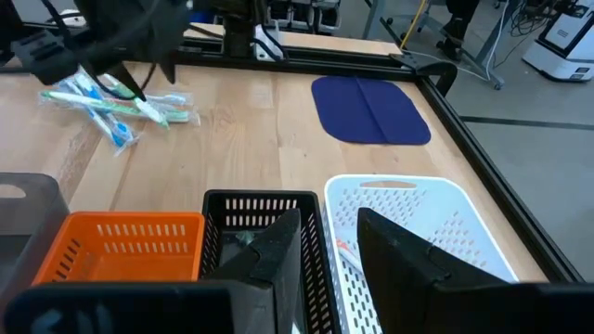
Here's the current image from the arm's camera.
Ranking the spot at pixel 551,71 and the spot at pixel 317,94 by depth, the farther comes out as the spot at pixel 551,71.
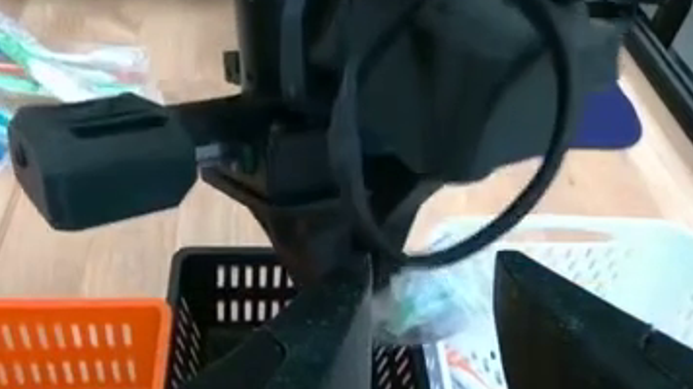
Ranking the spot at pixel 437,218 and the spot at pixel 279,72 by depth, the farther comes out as the spot at pixel 437,218.
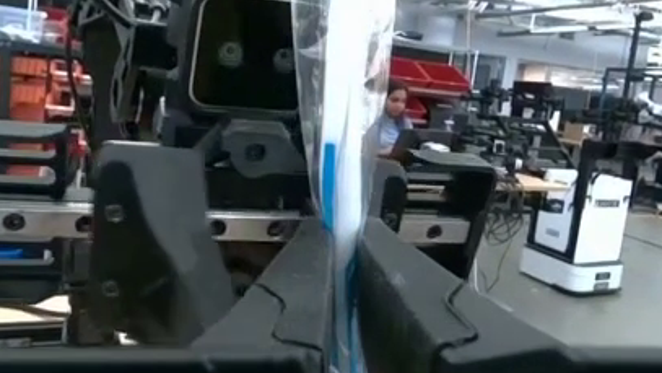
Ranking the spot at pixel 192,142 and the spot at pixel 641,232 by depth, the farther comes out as the spot at pixel 641,232.
